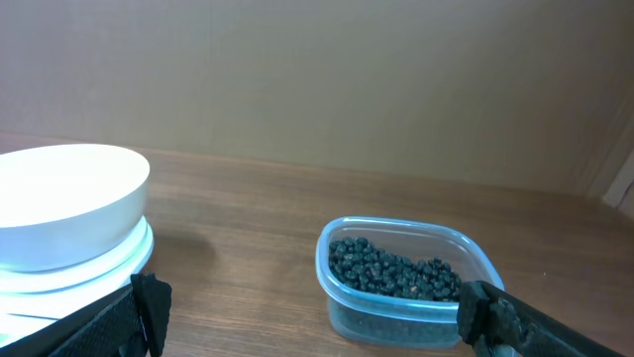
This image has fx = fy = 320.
In the gripper's forward direction, the gap from the tips to the bowl at 73,186 measures 257 millimetres.
From the hand's current position, the bowl at 73,186 is to the left.
